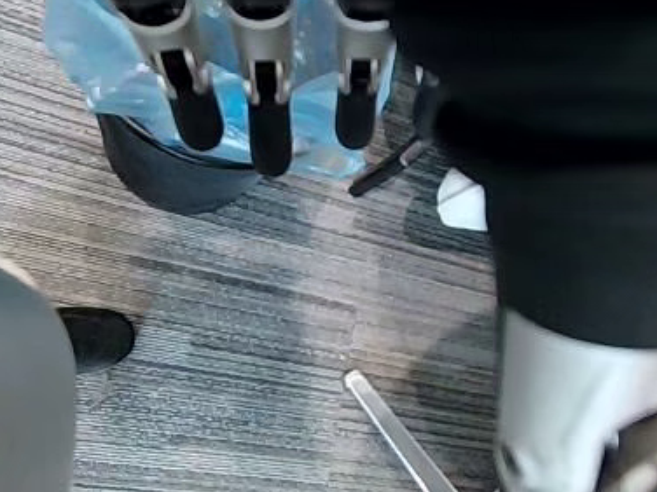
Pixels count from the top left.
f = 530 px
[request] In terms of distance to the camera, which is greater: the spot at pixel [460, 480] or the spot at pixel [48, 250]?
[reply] spot at pixel [460, 480]
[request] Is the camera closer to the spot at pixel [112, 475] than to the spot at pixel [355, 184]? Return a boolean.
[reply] True
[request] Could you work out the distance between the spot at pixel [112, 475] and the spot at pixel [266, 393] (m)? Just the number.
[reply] 0.176
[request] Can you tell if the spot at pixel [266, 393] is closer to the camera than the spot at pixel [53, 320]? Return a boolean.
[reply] False
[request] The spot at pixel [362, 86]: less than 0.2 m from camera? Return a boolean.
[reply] True
